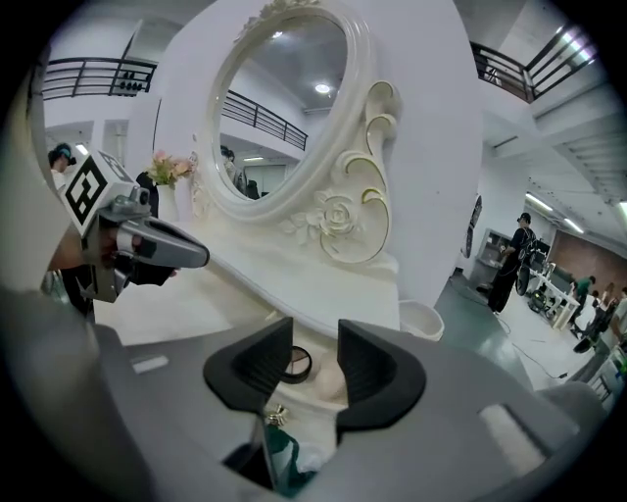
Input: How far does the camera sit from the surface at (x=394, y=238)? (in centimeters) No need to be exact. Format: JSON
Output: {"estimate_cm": 24}
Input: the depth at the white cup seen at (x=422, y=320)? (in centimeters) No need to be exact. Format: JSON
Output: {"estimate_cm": 21}
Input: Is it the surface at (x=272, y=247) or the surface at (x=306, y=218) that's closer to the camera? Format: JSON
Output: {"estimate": "surface at (x=306, y=218)"}
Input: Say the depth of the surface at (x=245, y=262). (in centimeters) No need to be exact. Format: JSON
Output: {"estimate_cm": 26}
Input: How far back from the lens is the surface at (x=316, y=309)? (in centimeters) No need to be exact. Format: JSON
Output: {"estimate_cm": 18}
